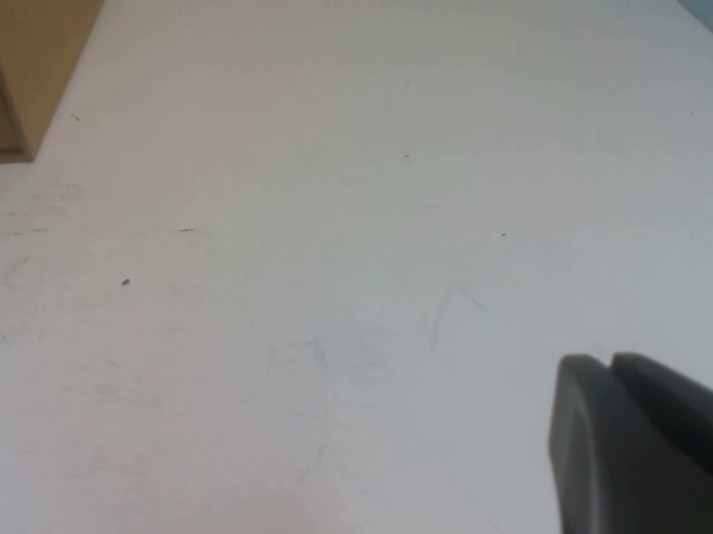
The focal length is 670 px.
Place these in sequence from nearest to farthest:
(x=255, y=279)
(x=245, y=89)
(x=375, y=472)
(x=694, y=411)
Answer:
(x=694, y=411) → (x=375, y=472) → (x=255, y=279) → (x=245, y=89)

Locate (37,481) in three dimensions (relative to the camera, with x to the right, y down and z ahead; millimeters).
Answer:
(-115, 77, 253)

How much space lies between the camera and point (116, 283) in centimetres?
33.5

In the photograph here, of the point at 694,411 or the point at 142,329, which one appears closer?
the point at 694,411

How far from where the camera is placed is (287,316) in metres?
0.32

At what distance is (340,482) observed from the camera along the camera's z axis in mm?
250

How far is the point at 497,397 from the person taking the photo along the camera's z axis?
10.94 inches

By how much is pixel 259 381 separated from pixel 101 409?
2.52 inches

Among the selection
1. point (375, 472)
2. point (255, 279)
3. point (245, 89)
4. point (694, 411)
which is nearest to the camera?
point (694, 411)

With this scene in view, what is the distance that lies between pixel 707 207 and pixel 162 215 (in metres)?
0.30

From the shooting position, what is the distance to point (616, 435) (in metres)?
0.09

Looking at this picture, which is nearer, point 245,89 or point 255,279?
point 255,279

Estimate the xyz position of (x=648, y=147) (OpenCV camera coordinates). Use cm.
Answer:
(18.7, -7.9, 42.2)

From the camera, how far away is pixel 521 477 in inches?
9.87

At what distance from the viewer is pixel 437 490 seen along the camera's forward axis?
0.25 metres

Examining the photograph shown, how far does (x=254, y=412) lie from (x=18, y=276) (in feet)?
0.50

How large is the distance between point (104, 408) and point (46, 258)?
111 mm

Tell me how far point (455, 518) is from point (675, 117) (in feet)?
1.10

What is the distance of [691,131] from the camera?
0.43 metres

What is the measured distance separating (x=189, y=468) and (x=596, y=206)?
0.842 feet

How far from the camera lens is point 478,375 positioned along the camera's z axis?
0.29 meters

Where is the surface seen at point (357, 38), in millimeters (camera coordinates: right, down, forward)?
(8, -194, 554)
